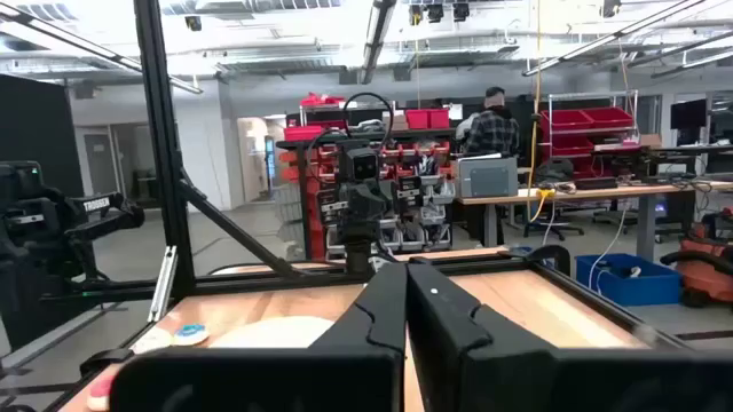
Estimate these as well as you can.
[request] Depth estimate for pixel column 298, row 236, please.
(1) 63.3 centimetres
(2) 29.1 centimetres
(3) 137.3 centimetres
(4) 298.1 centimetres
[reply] (4)
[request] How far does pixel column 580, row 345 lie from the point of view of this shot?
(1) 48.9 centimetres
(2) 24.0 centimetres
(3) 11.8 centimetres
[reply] (1)
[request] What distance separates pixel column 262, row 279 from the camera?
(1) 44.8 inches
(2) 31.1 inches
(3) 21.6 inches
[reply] (2)
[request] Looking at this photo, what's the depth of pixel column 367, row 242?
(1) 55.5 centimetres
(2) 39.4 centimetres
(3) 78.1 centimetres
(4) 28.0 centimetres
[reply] (3)
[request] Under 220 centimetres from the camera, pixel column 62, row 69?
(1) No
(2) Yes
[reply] (1)
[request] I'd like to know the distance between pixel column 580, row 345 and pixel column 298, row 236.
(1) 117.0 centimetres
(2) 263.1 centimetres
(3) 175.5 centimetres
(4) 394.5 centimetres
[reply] (2)
